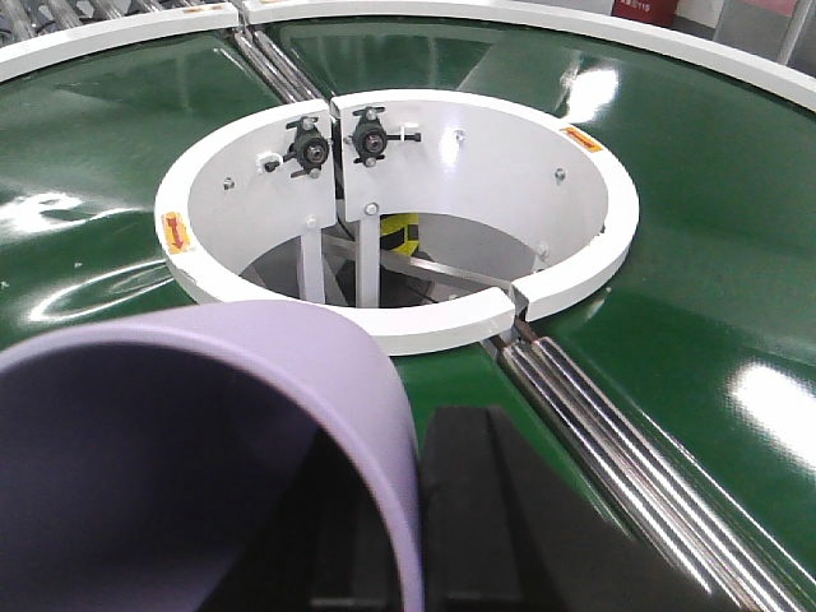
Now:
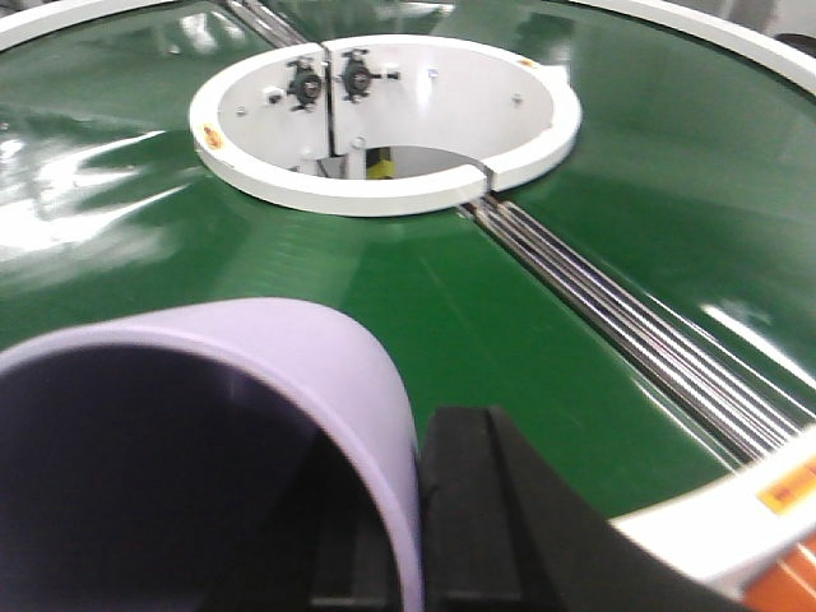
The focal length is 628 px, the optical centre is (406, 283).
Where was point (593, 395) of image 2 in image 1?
out of view
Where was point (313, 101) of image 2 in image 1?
[317, 166]
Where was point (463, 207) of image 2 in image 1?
[488, 341]
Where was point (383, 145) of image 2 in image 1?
[401, 212]
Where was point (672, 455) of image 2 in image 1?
out of view
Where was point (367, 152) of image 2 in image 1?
[383, 218]
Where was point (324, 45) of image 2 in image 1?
[333, 101]
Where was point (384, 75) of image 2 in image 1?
[402, 136]
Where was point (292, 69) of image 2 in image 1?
[292, 131]
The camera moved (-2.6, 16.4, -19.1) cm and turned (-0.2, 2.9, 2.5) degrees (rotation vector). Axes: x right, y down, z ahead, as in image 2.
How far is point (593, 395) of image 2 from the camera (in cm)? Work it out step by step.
In image 1: out of view, so can't triangulate
Depth ≈ 62.4 cm
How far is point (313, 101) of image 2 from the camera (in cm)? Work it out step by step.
In image 1: (317, 166)
Lens distortion: small
Without the rotation = (317, 166) rotated by (0.2, -2.9, -2.5) degrees = (279, 167)
Parallax in y = 167 - 101 = 66 px
Pixels from centre = 167 - 283 = -116 px
Depth = (focal length × move down - pixels from centre × move ahead) / parallax = (628 × 16.4 - (-116) × (-19.1)) / 66 = (10299.2 - 2215.6) / 66 = 8083.6 / 66 = 122.5 cm
